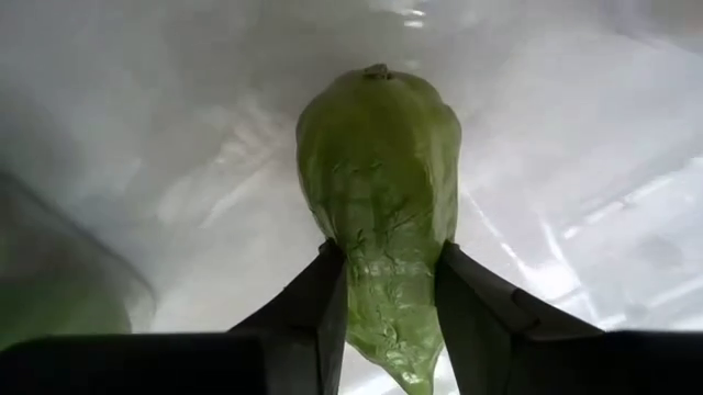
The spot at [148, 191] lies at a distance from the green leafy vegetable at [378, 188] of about 11 cm.
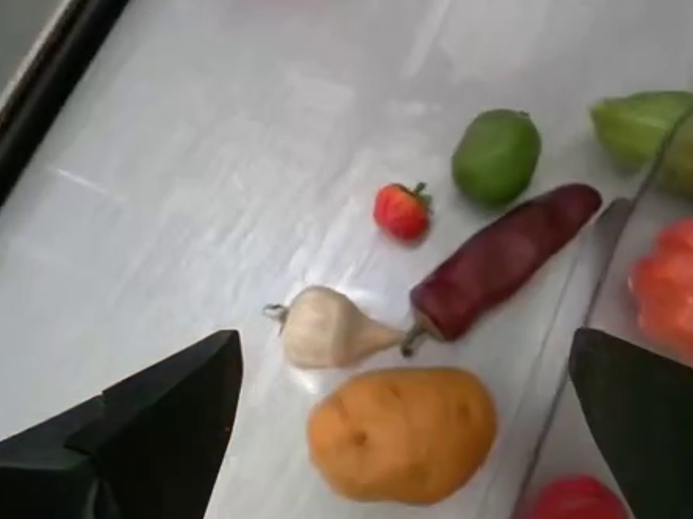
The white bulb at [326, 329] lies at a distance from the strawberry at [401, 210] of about 8 cm.
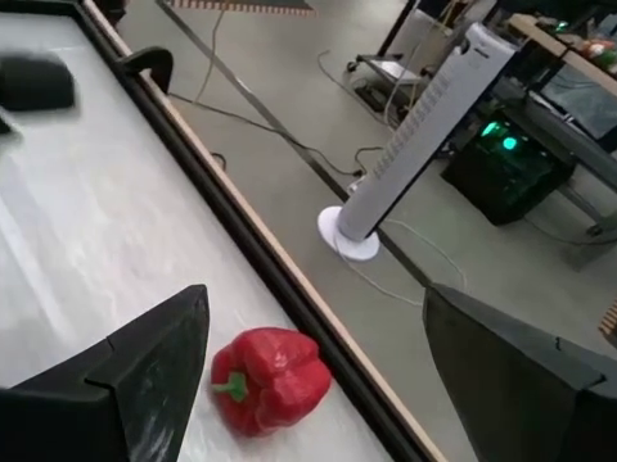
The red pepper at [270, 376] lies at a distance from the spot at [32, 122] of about 36 cm.
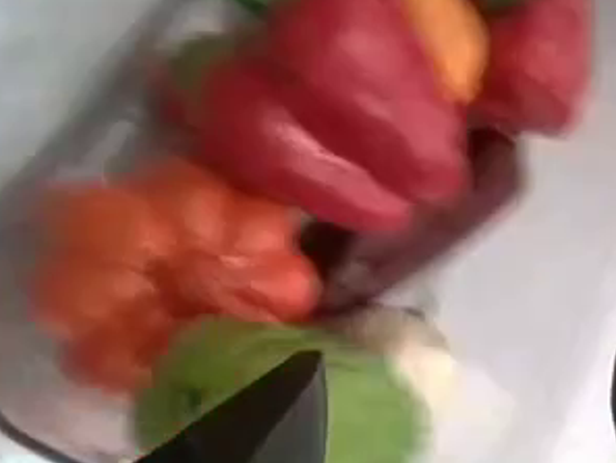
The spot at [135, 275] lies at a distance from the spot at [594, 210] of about 27 cm.
